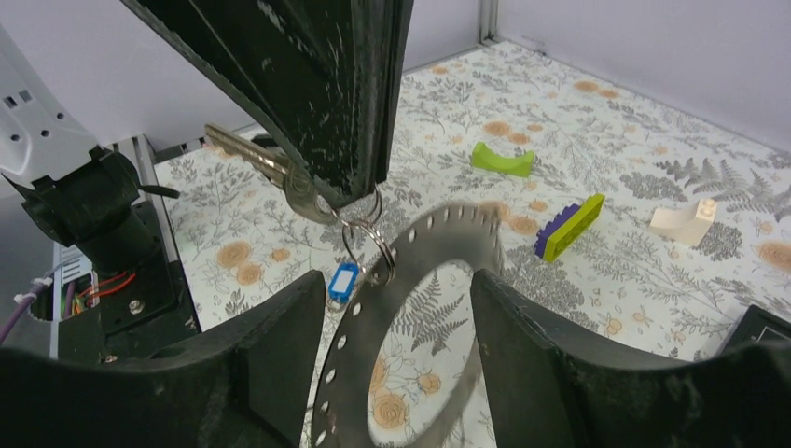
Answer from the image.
Flicking between left and right images of a stereo camera here, which would appear to jump less: the blue plastic tag located at (341, 285) or the silver key located at (270, 162)?
The blue plastic tag
Which of the blue plastic tag located at (341, 285) or the silver key located at (270, 162) has the larger y coordinate if y increases downward in the image?
The blue plastic tag
In a re-render with exponential distance fog, which would show weaker contrast, the silver key located at (270, 162) or the blue plastic tag located at (341, 285)?
The blue plastic tag
